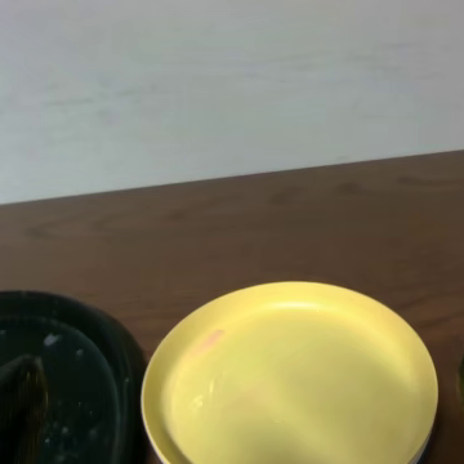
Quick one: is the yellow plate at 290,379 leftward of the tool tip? No
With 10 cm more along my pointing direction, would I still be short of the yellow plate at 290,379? Yes
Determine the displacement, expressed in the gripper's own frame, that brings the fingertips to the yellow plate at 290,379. 3.4 cm right, then 14.3 cm down, then 14.9 cm forward
